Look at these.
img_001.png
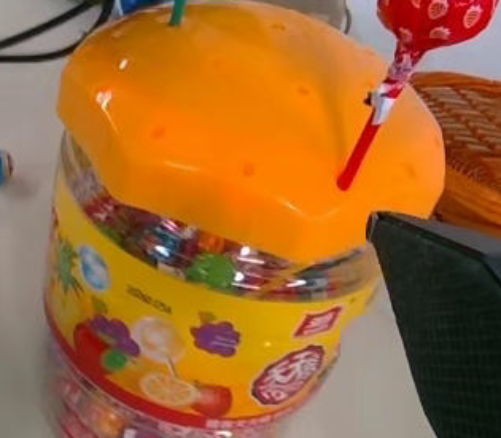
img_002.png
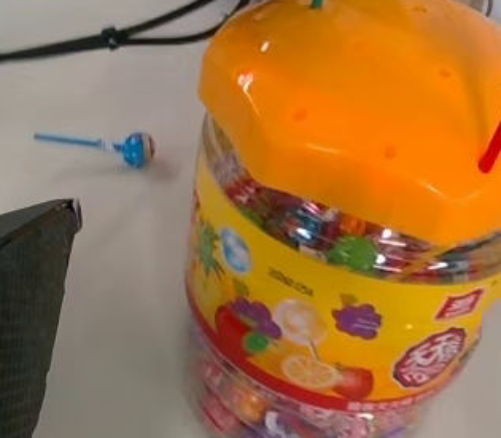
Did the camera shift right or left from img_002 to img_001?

Right

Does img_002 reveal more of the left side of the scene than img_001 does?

Yes

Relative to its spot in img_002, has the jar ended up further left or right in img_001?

Left

